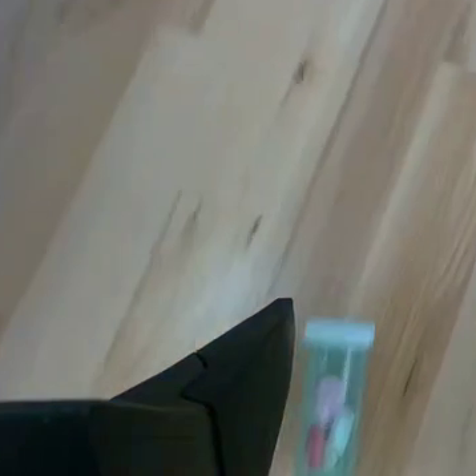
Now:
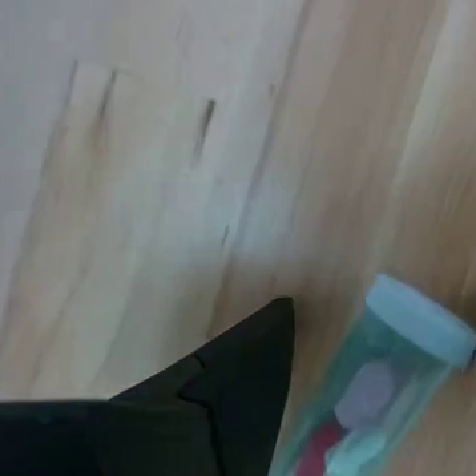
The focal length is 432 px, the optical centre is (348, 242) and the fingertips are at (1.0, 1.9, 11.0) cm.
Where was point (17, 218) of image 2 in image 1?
[130, 282]
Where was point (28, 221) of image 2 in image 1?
[137, 283]
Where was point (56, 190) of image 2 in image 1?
[157, 266]
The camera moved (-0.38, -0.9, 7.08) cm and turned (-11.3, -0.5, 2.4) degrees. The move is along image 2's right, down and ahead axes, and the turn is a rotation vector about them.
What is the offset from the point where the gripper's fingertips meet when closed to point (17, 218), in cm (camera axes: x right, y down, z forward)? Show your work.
Match in image 1: (130, 282)
Lens distortion: small
With the camera's turn undone = (130, 282) rotated by (11.3, 0.5, -2.4) degrees = (135, 206)
Shift in x = 135 - 17 = 118 px
Pixels from centre = 135 - 348 = -213 px
Depth = (focal length * move right - pixels from centre * move ahead) / shift = (432 * (-0.38) - (-213) * 7.08) / 118 = (-164.16 - (-1508.04)) / 118 = 1343.88 / 118 = 11.4 cm
Right of the camera = (x - centre x) * depth / focal length = (17 - 348) * 11.4 / 432 = -8.7 cm
Down from the camera = (y - centre y) * depth / focal length = (218 - 242) * 11.4 / 432 = -0.6 cm
From the fingertips = (right, down, depth) - fingertips = (-8.7, -0.6, 11.4) - (1.0, 1.9, 11.0) = (-9.7, -2.5, 0.4) cm
Between the fingers? no
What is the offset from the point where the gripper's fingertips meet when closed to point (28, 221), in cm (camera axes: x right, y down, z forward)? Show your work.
Match in image 1: (137, 283)
Lens distortion: small
With the camera's turn undone = (137, 283) rotated by (11.3, 0.5, -2.4) degrees = (142, 206)
Shift in x = 142 - 28 = 114 px
Pixels from centre = 142 - 348 = -206 px
Depth = (focal length * move right - pixels from centre * move ahead) / shift = (432 * (-0.38) - (-206) * 7.08) / 114 = (-164.16 - (-1458.48)) / 114 = 1294.32 / 114 = 11.4 cm
Right of the camera ~ -8.6 cm
Down from the camera ~ -0.6 cm
From the fingertips = (right, down, depth) - fingertips = (-8.6, -0.6, 11.4) - (1.0, 1.9, 11.0) = (-9.6, -2.5, 0.4) cm
Between the fingers? no
